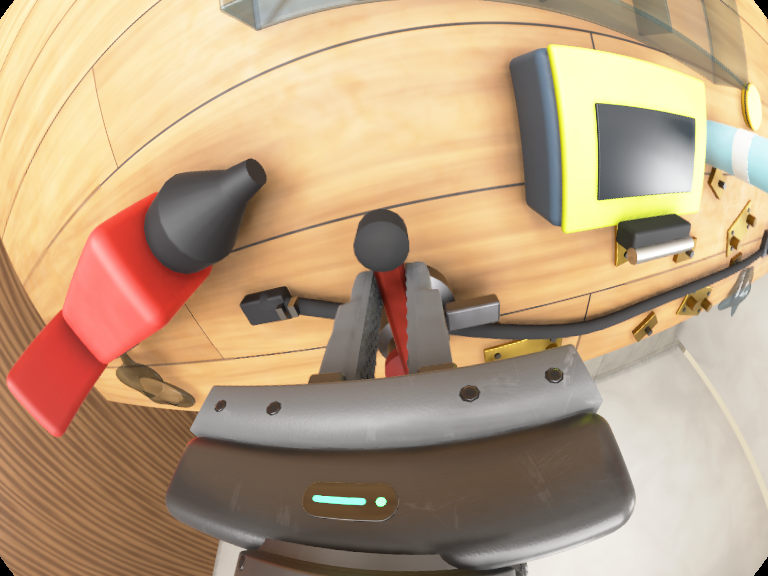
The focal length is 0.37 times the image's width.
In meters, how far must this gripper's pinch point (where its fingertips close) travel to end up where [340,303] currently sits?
0.11

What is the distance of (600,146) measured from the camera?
0.12m

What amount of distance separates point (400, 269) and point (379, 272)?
0.034ft

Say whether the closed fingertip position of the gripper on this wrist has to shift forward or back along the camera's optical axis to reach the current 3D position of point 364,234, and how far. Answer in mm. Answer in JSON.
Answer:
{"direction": "back", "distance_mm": 32}

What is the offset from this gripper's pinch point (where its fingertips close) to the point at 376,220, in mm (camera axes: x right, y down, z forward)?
(-9, -27, -32)

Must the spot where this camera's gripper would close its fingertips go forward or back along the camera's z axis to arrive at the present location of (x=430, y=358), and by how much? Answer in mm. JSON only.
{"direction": "back", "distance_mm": 67}

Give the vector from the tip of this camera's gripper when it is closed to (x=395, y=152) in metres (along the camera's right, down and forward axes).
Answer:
(0.003, -0.094, 0.032)

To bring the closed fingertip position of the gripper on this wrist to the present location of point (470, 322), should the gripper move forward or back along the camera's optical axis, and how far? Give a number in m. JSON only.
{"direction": "forward", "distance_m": 0.066}

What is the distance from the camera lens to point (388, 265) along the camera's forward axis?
12.9 cm

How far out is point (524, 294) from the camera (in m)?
0.25

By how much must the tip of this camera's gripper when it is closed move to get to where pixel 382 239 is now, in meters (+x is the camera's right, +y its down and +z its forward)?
(-0.006, -0.018, -0.033)

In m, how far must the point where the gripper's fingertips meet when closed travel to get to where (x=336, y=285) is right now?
0.11

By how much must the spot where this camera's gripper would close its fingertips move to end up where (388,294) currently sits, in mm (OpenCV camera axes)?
(-3, 7, -9)

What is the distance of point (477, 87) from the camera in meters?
0.16

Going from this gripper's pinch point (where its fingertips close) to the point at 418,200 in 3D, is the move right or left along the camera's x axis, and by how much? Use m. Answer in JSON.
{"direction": "right", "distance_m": 0.021}

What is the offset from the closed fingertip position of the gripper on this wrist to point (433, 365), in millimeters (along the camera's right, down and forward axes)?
(10, 27, -71)

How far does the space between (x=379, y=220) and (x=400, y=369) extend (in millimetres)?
103

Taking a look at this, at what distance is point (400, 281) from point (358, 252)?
0.03m

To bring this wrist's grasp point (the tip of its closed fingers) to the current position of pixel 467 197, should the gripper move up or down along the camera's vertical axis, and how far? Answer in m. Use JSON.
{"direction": "up", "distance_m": 0.066}

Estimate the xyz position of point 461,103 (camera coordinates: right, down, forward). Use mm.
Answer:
(55, -130, 164)
